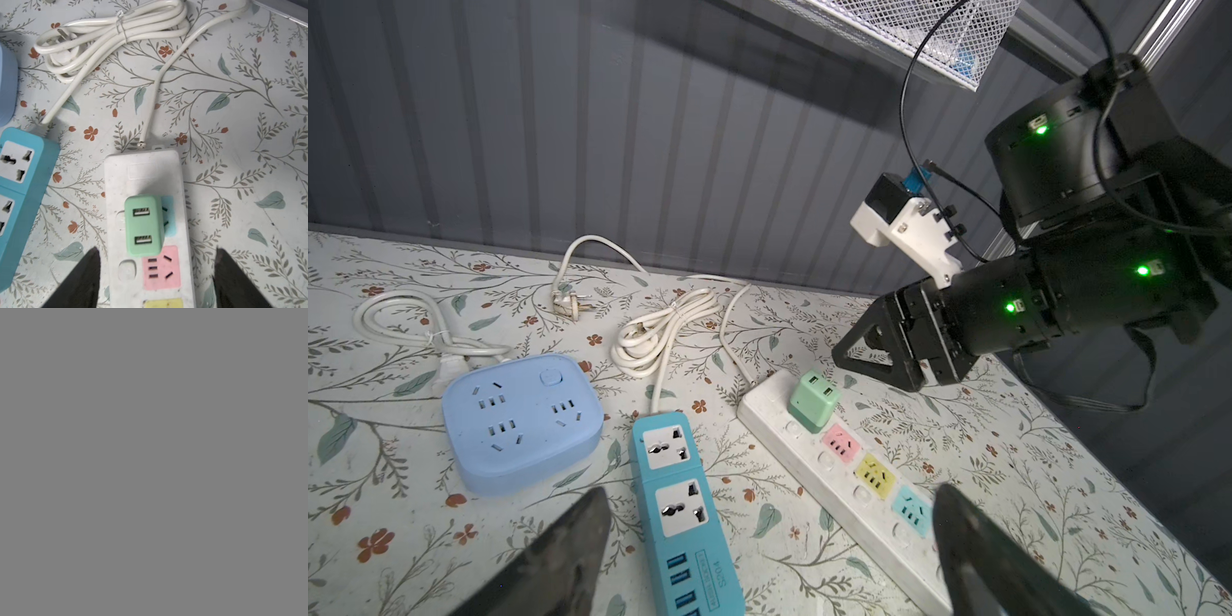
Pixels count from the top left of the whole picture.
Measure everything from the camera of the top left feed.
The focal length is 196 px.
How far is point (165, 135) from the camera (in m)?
0.229
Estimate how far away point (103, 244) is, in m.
0.213
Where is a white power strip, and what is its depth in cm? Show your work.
Position in the image: (118, 174)
Endpoints: (107, 242), (189, 236)
Apparent span = sqrt((189 - 107)^2 + (242 - 236)^2) = 82 px
Real span ≈ 7.7 cm
Distance = focal length * real span / apparent span = 196 * 7.7 / 82 = 18.4 cm
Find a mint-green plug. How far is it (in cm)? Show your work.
Position in the image: (144, 225)
Endpoints: (125, 227), (163, 224)
Apparent span = sqrt((163 - 125)^2 + (227 - 224)^2) = 38 px
Real span ≈ 2.8 cm
Distance = focal length * real span / apparent span = 196 * 2.8 / 38 = 14.4 cm
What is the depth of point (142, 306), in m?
0.175
